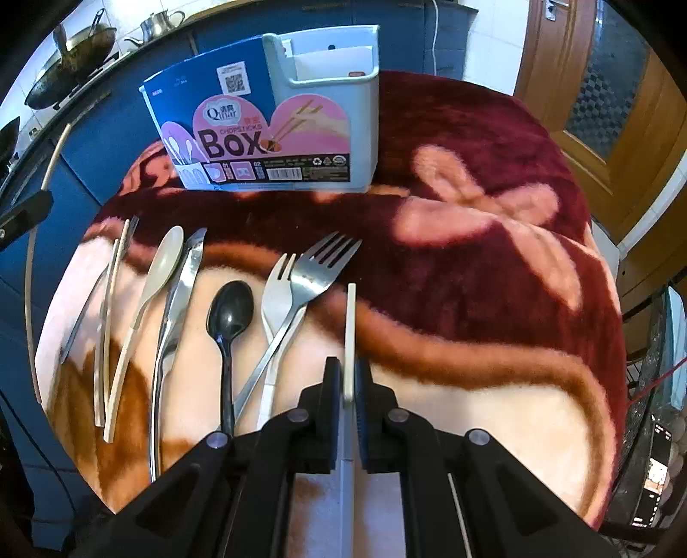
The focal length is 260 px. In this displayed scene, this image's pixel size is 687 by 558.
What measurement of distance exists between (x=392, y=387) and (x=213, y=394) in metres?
0.09

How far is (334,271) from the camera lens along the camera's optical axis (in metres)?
0.14

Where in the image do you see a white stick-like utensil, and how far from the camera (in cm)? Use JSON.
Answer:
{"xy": [351, 318], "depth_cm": 13.1}

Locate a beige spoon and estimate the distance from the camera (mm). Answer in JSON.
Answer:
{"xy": [161, 266], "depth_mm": 152}

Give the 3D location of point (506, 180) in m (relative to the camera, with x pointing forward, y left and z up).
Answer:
(0.181, -0.141, 0.102)

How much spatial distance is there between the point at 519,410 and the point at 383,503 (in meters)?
0.08

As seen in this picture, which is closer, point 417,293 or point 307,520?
point 307,520

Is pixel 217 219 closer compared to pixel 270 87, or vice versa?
pixel 270 87

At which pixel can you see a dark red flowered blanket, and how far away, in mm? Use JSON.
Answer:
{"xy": [494, 258], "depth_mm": 141}

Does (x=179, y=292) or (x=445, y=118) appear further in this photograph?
(x=445, y=118)

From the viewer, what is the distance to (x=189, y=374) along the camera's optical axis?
5.01 inches

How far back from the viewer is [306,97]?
0.12m

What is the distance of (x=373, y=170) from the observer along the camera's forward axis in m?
0.19

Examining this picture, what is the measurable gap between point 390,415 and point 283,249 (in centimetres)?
11.6

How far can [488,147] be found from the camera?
0.633ft

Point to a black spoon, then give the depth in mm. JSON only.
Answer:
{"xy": [230, 309], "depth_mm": 132}

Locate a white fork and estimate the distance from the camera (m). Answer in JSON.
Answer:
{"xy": [277, 296], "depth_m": 0.138}

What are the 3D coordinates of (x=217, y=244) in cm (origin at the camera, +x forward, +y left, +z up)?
(16.5, 8.8, 3.7)

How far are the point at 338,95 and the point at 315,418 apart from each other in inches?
6.34

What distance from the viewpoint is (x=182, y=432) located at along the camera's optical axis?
11.2 centimetres

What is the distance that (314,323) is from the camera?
134 millimetres

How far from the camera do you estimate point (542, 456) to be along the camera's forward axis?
8.9cm

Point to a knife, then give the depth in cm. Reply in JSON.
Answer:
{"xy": [183, 283], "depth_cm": 15.0}
